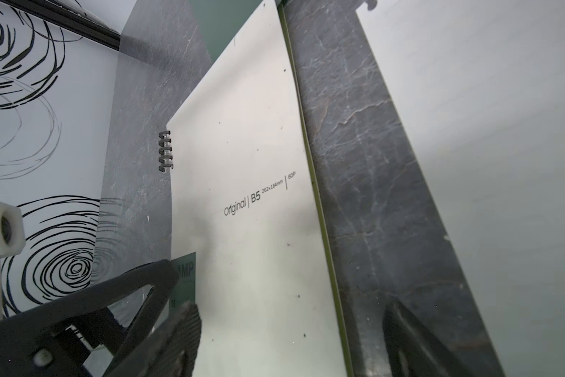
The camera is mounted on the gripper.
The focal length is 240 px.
1. How far sideways must you move the gripper to be aligned with the cream notebook at <248, 244>? In cm, please.
left by 3.0 cm
2. How far does the hand have to reach forward to get level with the cream notebook at <248, 244>? In cm, please.
around 6.1 cm
